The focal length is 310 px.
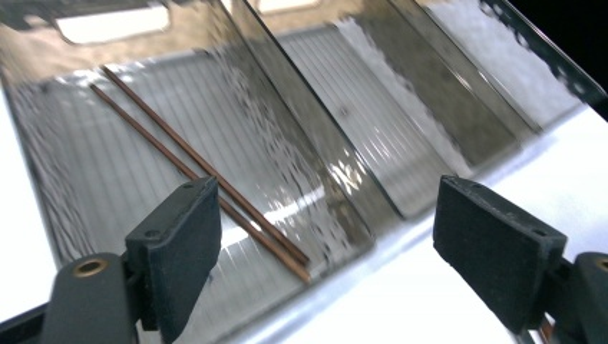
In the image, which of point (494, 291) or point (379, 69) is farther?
point (379, 69)

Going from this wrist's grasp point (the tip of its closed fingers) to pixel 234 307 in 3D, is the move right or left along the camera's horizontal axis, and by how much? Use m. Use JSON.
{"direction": "left", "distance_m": 0.059}

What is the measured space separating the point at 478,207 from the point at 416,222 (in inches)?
8.92

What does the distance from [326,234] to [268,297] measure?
0.064 meters

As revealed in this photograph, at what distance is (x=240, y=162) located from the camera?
0.275 meters

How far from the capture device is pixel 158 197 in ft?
0.799

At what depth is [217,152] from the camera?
274mm

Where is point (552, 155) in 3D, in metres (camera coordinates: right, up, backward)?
(0.316, 0.021, -0.391)

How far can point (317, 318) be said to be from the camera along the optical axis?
0.764 feet

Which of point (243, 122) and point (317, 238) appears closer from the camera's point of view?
point (317, 238)

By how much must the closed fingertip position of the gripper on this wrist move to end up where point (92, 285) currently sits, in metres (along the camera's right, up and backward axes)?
(-0.049, -0.014, 0.056)

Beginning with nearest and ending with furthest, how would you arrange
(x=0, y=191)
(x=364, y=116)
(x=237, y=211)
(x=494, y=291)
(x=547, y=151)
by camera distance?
(x=494, y=291) → (x=0, y=191) → (x=237, y=211) → (x=364, y=116) → (x=547, y=151)

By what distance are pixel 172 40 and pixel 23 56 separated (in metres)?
0.115

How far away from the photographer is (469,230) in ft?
0.275

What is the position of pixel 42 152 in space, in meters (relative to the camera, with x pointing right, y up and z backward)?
(-0.159, 0.012, -0.187)

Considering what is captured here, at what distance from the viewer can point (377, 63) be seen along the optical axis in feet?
1.205

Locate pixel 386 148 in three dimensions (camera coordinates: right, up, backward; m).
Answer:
(0.087, 0.025, -0.326)

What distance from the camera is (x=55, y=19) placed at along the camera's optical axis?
232 millimetres

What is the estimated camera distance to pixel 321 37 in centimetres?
38.4

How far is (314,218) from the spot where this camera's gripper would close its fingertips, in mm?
145

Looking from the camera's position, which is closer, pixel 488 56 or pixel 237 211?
pixel 237 211

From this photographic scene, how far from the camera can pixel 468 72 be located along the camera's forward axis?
0.307 m

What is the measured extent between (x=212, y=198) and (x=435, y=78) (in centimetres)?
28.8

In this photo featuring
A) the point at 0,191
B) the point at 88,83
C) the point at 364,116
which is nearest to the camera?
the point at 0,191

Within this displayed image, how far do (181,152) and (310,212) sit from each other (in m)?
0.121

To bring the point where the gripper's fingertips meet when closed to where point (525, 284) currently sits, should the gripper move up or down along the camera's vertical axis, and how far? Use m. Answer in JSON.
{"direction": "down", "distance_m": 0.017}

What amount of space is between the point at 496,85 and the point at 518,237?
1.477 ft
